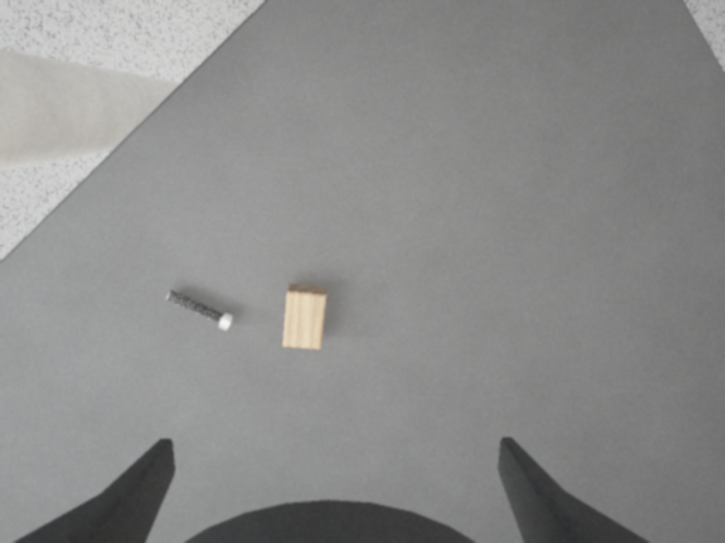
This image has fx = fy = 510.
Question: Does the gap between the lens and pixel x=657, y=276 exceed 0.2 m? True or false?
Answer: True

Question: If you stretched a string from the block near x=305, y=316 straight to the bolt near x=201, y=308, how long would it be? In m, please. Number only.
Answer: 0.066

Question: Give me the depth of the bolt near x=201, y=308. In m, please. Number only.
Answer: 0.323

